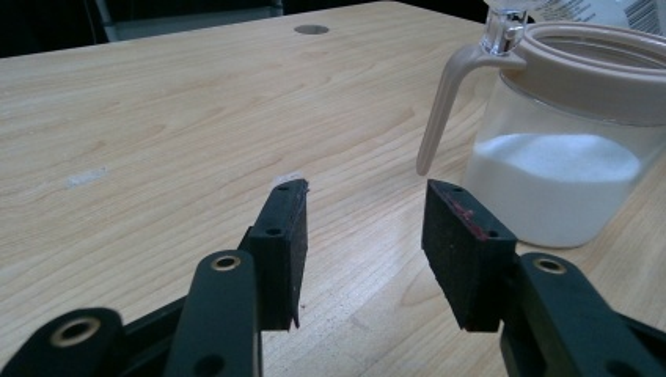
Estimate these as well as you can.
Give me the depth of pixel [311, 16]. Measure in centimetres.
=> 53 centimetres
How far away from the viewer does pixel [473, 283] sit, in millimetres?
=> 74 millimetres
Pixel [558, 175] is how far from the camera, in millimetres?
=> 156 millimetres
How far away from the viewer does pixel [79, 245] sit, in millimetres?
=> 172 millimetres
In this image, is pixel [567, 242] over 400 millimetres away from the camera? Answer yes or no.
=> no
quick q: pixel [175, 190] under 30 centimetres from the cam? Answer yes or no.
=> yes
